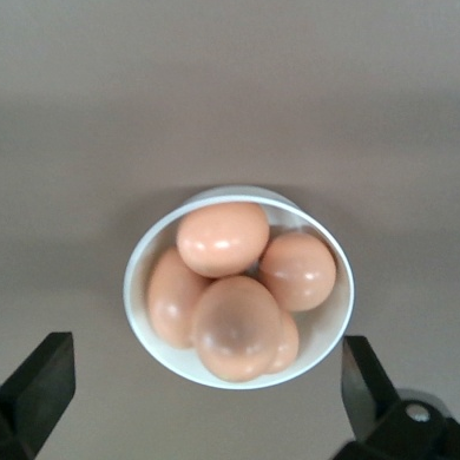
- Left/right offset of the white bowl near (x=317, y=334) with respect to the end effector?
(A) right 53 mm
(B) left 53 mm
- (A) right 53 mm
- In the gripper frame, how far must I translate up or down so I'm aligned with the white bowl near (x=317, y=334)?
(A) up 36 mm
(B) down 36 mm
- (B) down 36 mm
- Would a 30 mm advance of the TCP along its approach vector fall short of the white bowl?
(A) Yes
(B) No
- (A) Yes
